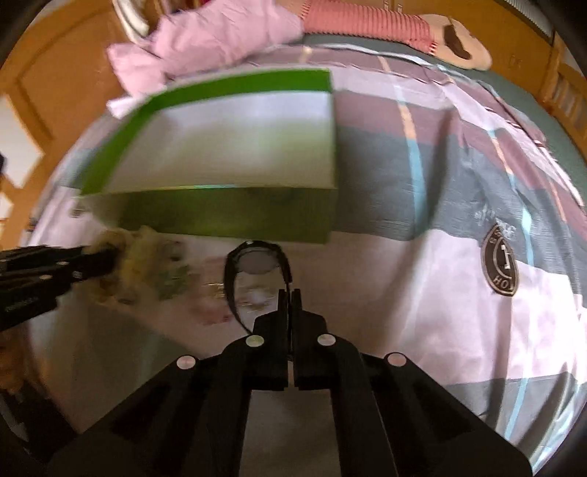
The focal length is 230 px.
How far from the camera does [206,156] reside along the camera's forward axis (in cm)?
26.0

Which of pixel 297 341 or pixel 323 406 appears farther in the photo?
pixel 323 406

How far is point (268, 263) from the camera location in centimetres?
14.5

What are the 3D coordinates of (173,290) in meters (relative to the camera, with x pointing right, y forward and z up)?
(-0.106, 0.182, -0.047)

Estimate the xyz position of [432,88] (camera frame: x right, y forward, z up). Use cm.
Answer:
(30.3, 33.0, 32.1)

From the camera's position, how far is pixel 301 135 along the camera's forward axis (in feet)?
0.855

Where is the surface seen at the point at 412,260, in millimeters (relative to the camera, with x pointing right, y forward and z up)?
(100, 164, -18)

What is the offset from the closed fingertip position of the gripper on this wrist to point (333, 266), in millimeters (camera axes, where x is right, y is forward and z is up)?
(34, 51, 14)

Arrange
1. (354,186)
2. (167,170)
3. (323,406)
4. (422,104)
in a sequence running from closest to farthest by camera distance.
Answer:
(323,406), (354,186), (167,170), (422,104)

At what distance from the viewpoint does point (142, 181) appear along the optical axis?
0.839 ft

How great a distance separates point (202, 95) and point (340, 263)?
29.1 cm

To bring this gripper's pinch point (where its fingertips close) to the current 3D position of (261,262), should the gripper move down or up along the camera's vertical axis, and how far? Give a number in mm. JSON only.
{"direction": "up", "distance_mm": 21}

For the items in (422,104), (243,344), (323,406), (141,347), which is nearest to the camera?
(243,344)

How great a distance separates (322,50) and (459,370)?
0.701 meters

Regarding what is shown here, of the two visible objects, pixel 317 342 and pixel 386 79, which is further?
pixel 386 79

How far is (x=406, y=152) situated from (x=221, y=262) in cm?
24.3

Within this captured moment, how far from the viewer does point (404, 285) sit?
6.21 inches

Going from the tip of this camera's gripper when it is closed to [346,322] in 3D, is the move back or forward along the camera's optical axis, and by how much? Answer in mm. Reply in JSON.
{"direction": "forward", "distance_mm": 29}

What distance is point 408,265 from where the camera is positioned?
0.165m

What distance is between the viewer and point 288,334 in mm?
87

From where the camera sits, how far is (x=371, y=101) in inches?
11.83

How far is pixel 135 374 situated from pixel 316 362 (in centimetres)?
19.0

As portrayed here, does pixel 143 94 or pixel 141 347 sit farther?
pixel 143 94

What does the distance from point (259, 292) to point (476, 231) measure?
21.8 cm

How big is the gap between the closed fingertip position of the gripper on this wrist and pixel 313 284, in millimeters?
49

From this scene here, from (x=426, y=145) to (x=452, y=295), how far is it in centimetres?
19.9

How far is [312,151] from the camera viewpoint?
24.5 centimetres
